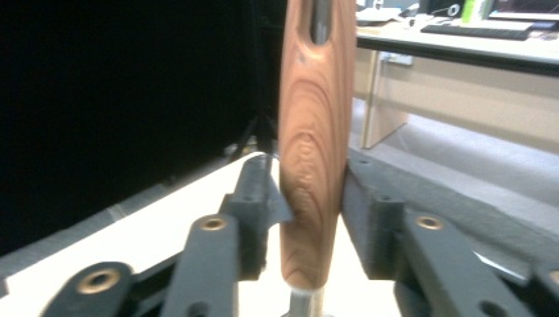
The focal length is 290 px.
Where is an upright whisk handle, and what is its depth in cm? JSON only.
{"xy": [313, 152], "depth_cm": 9.1}
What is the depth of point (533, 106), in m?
1.234
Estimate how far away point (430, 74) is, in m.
1.500
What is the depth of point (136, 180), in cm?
138.5
